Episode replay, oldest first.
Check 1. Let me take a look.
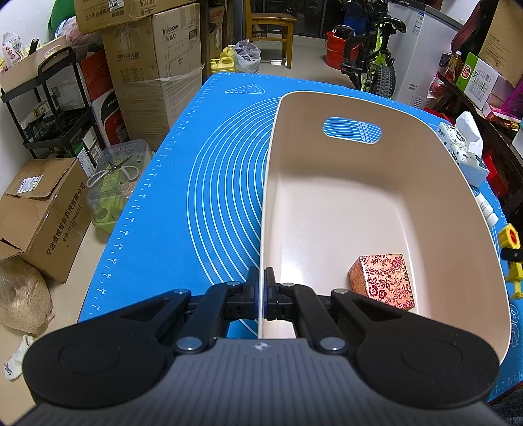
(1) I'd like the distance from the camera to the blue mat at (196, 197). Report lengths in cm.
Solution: 30.6
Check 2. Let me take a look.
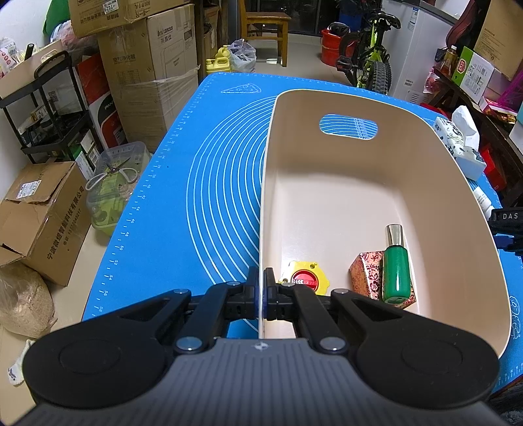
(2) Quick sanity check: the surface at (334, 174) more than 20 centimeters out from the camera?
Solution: yes
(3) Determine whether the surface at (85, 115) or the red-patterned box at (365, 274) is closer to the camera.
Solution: red-patterned box at (365, 274)
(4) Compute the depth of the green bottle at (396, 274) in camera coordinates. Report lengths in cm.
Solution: 18.8
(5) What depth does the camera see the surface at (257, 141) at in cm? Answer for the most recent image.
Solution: 38.3
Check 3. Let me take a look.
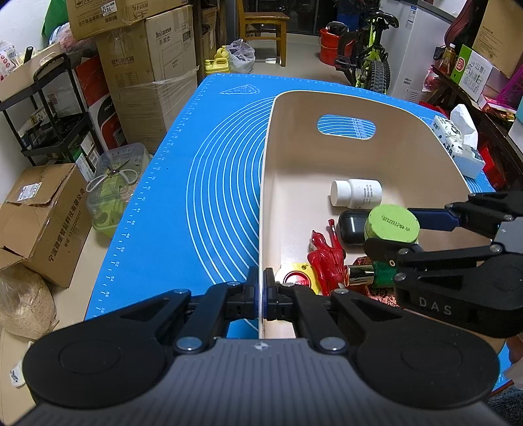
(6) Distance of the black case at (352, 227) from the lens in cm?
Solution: 25.0
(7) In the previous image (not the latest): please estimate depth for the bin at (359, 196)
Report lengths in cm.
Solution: 31.9
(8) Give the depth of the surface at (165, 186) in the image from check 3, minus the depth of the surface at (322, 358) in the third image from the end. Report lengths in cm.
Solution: 27.0
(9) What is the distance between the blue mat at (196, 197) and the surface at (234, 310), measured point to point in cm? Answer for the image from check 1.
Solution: 23.3
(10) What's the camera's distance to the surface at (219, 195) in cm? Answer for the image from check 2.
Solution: 31.1
